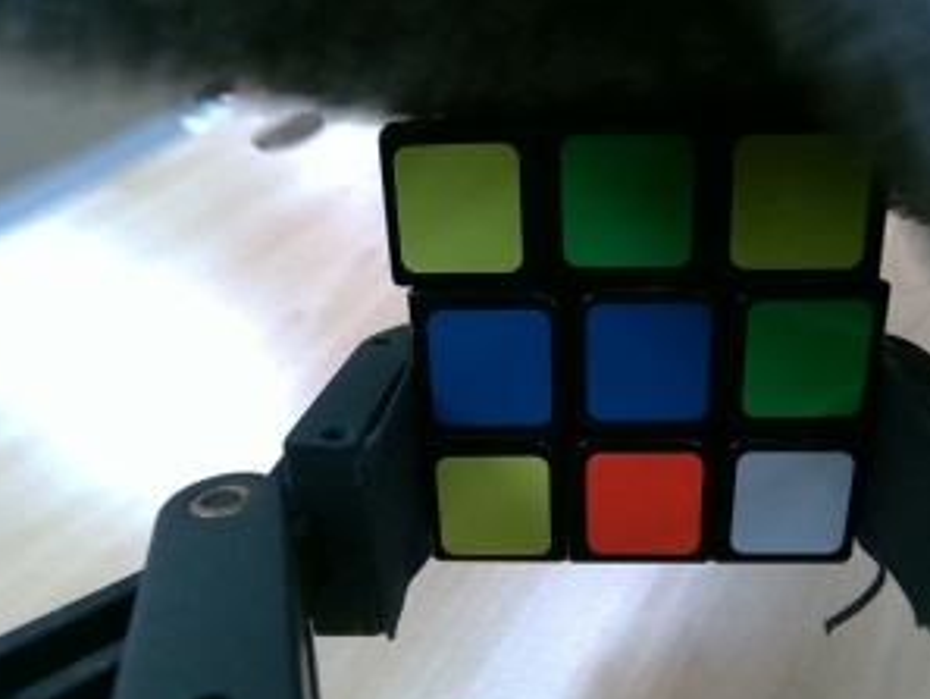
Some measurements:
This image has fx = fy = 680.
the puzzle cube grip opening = 57 millimetres
